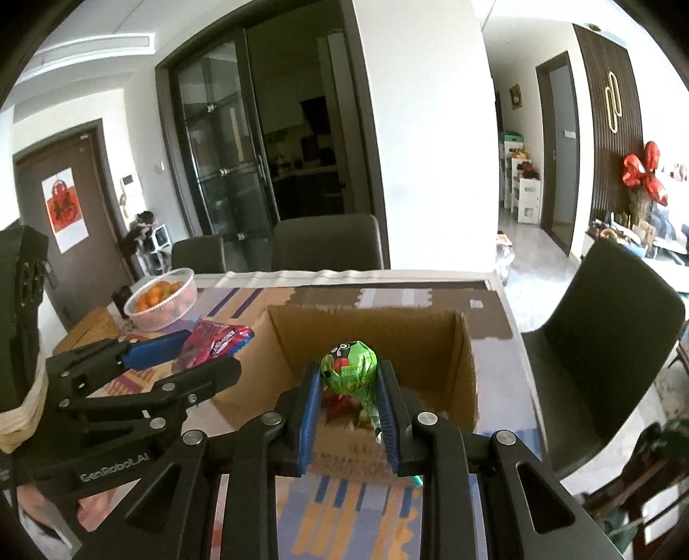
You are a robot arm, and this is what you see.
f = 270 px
Is it the green-wrapped lollipop at (350, 366) or the spot at pixel (230, 287) that's farther from the camera? -> spot at pixel (230, 287)
What's the depth to the spot at pixel (198, 121), in metres? -> 1.37
Find the depth of the spot at pixel (167, 174). Use metres. -> 1.55
Compare the depth of the spot at pixel (151, 135) and the spot at pixel (297, 214); which is closer to the camera? -> spot at pixel (151, 135)
i need the depth for the spot at pixel (138, 224)
Use metres. -> 1.68
Work out how far the spot at pixel (297, 214) is from the green-wrapped lollipop at (350, 366). Use metres. -> 3.57
